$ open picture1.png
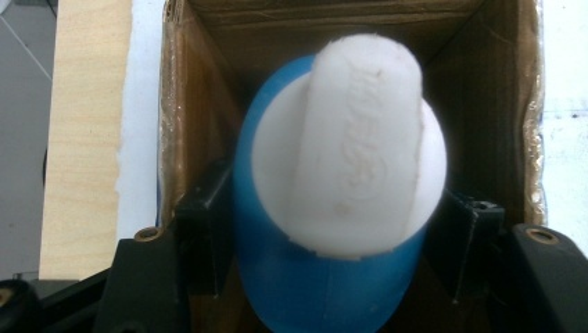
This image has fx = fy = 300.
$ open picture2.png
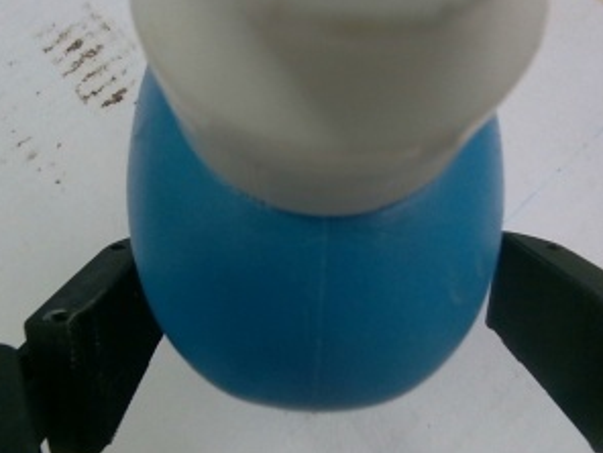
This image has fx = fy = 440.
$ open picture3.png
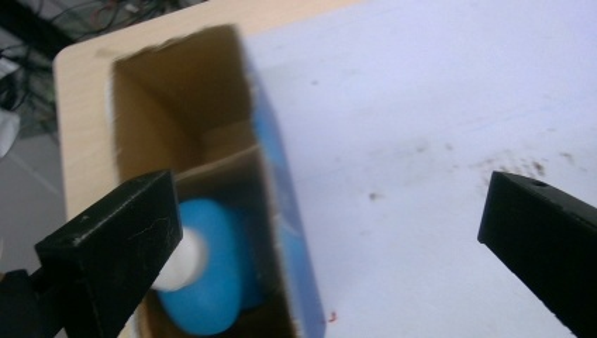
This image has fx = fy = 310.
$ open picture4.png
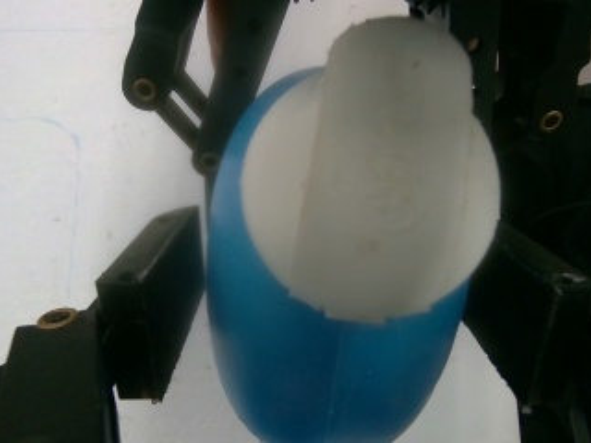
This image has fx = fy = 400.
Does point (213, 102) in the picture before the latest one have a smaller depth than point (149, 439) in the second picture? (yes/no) No
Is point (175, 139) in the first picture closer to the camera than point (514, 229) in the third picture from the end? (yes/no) Yes
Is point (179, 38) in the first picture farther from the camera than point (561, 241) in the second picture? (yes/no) No
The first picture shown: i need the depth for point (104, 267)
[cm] 26.6 cm
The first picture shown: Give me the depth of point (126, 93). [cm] 27.0 cm
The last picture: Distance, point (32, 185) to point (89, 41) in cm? 11.7 cm
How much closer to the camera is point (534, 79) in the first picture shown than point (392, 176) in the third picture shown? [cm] 26.6 cm
